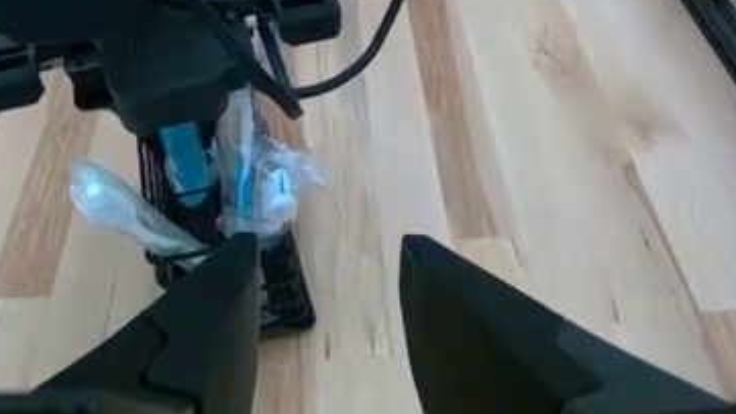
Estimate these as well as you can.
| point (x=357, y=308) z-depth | 414 millimetres. |
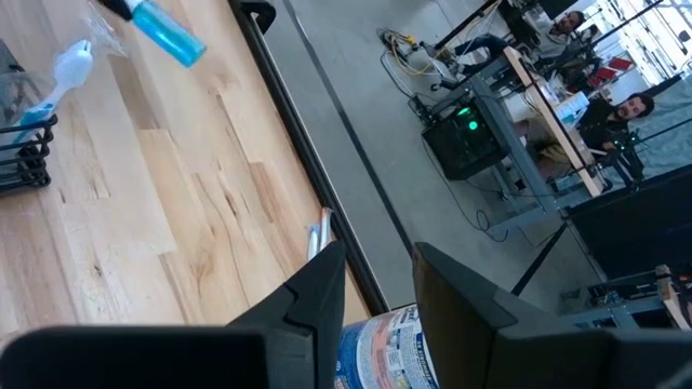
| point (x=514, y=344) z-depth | 53 millimetres. |
